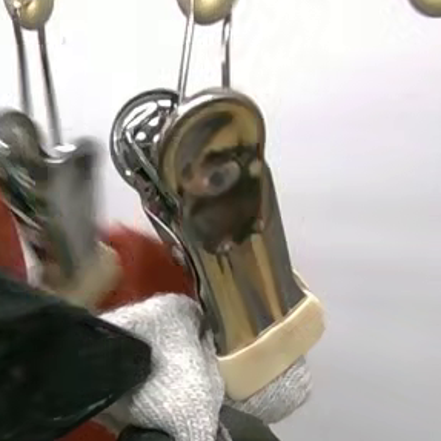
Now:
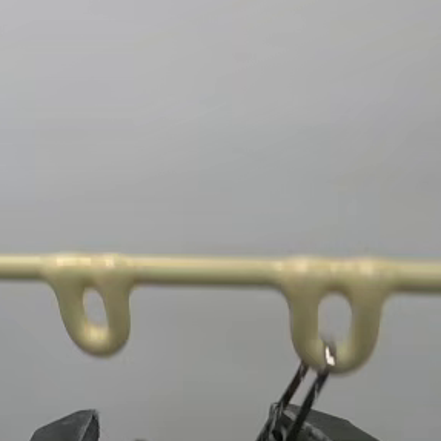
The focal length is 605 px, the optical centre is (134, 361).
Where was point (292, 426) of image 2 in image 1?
on the gripper
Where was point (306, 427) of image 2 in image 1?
on the gripper
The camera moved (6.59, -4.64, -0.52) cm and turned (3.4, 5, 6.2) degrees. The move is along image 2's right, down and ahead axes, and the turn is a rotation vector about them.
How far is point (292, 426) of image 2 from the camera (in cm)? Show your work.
Match in image 1: it moves with the camera, so can't triangulate
Depth by eye ≈ 9.1 cm
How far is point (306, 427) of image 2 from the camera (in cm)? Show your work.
Match in image 1: it moves with the camera, so can't triangulate
Depth by eye ≈ 9.0 cm
